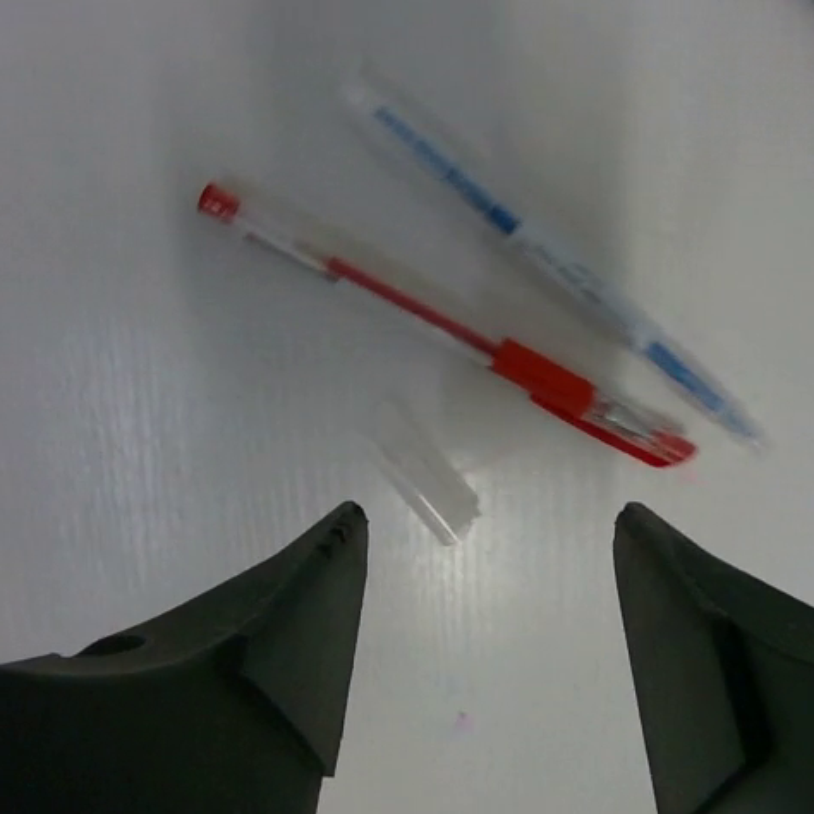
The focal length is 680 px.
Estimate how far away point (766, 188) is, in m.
0.185
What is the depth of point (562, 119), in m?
0.173
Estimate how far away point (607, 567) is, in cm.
21.4
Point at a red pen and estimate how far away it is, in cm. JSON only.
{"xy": [612, 419], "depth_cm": 19.3}
